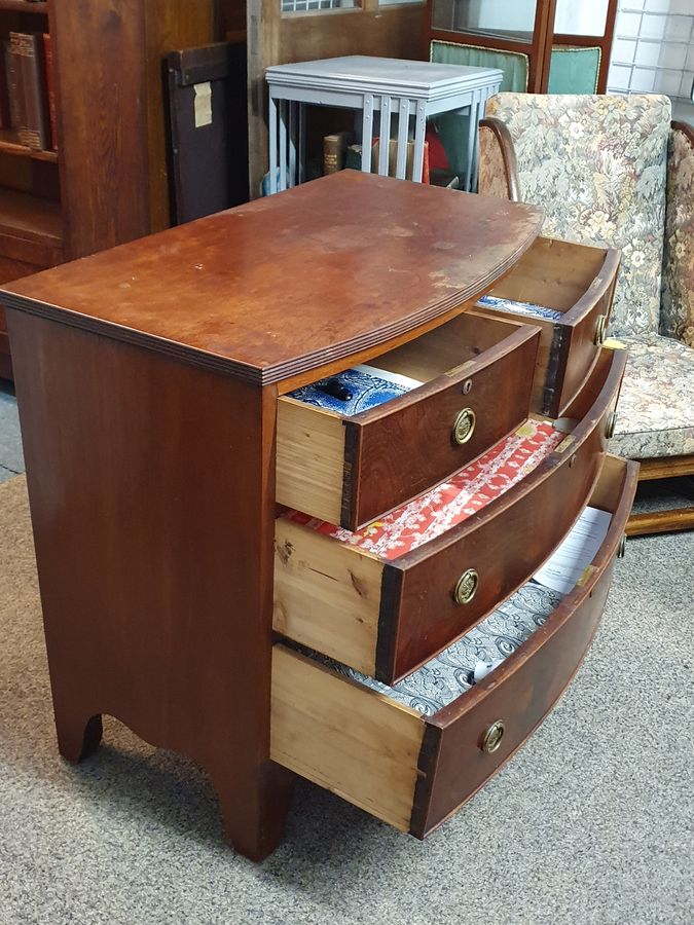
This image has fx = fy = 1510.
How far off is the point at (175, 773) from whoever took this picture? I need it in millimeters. 2695
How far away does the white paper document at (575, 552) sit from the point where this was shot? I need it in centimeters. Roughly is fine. 278
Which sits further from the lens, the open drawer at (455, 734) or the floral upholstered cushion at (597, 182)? floral upholstered cushion
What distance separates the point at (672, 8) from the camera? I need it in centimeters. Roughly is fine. 442
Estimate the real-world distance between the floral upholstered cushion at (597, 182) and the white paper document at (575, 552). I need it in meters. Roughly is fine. 1.27
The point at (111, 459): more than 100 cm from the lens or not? yes
